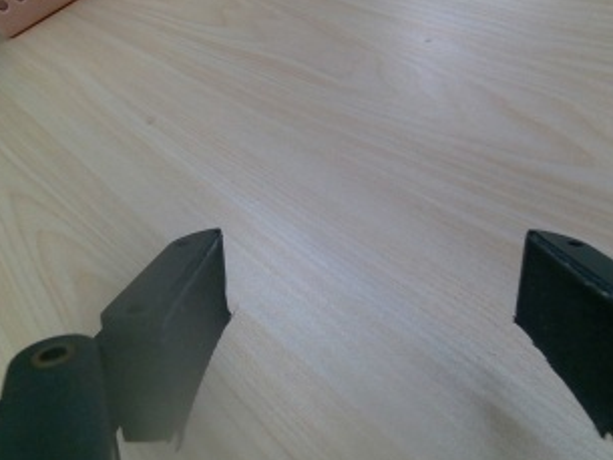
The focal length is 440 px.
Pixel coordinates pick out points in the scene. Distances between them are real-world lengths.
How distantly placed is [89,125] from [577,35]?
27.3 cm

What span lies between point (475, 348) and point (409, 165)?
8.4cm

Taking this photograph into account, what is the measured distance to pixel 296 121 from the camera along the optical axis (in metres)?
0.22

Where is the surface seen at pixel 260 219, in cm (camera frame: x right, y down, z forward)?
(-2.0, -0.4, 19.2)

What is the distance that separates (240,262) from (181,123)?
104 millimetres

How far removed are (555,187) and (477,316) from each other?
0.210 ft

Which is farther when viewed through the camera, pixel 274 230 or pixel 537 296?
pixel 274 230

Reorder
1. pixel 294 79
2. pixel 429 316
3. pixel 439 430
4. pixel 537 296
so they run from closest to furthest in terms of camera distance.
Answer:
pixel 537 296
pixel 439 430
pixel 429 316
pixel 294 79

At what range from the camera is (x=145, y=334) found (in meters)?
0.07

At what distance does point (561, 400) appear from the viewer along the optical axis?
0.12 metres

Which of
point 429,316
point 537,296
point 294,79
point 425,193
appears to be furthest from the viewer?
point 294,79

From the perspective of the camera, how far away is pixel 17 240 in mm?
222

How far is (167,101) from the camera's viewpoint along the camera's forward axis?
0.26 meters

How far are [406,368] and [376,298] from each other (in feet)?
0.09

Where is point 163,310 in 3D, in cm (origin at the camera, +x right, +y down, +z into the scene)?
(-2.2, 1.3, 7.1)

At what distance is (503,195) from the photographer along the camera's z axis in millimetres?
169

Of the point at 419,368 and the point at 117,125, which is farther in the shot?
the point at 117,125

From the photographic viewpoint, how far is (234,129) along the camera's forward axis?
23.2 cm

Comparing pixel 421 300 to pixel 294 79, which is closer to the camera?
pixel 421 300

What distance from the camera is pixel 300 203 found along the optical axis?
0.19 meters

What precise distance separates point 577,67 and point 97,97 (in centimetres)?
27.3

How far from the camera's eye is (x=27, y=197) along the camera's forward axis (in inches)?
9.42

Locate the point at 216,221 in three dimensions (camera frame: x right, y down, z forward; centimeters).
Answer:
(-4.0, -0.4, 19.7)
